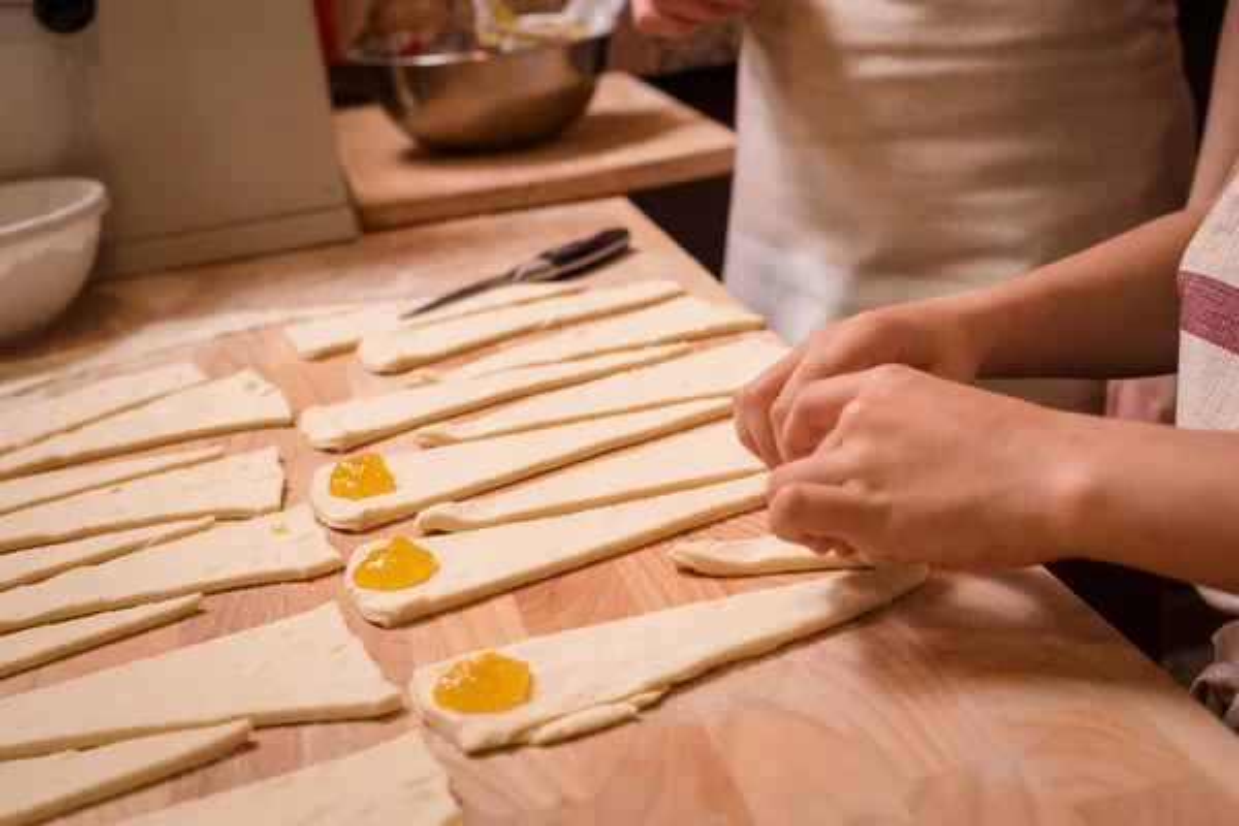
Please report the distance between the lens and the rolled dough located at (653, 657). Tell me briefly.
Somewhere near 0.87 m.

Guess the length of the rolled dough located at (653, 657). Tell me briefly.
0.24 m or so.

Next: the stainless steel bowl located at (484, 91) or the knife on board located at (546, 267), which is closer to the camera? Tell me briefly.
The knife on board sits closer.

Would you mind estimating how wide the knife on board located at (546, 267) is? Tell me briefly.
0.02 m wide.

